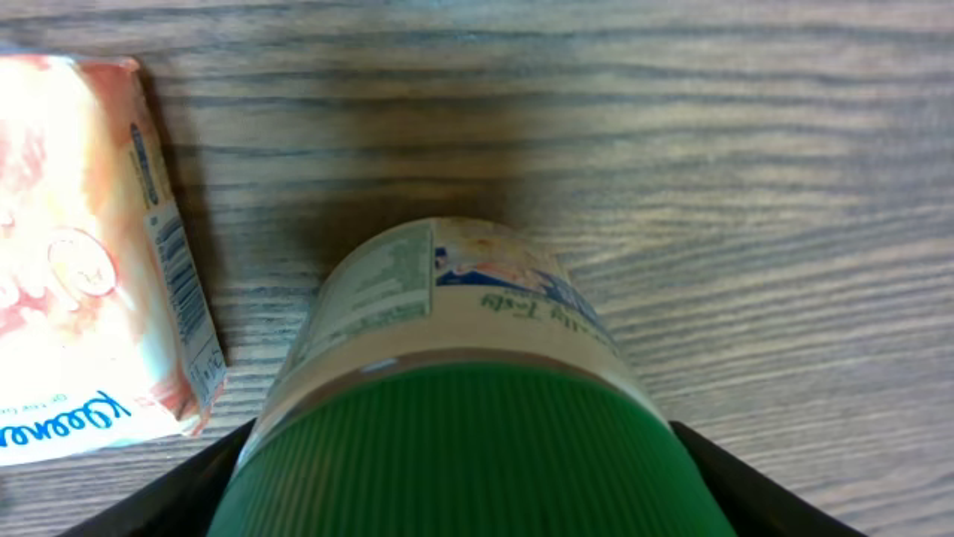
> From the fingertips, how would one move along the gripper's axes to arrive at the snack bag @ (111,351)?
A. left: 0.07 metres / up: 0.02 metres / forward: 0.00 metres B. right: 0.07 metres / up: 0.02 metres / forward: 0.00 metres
A. left: 0.07 metres / up: 0.02 metres / forward: 0.00 metres
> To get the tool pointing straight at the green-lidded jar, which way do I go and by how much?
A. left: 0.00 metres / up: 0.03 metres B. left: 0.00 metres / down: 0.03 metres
A. left: 0.00 metres / up: 0.03 metres
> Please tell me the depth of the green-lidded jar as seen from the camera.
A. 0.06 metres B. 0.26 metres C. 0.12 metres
A. 0.06 metres
